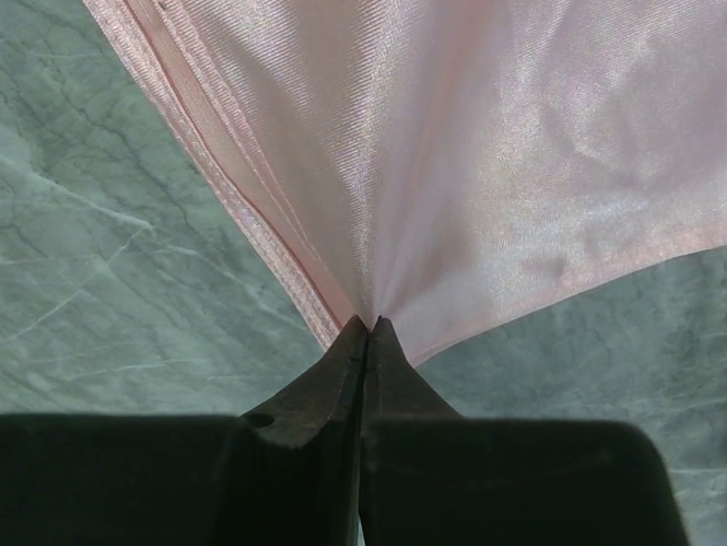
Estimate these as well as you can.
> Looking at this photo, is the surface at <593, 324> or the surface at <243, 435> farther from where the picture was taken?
The surface at <593, 324>.
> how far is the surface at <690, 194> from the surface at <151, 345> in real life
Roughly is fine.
18 centimetres.
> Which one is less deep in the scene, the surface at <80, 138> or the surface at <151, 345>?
The surface at <80, 138>.
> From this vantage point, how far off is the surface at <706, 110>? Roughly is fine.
13 centimetres.
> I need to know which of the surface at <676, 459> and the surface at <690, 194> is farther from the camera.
The surface at <676, 459>.
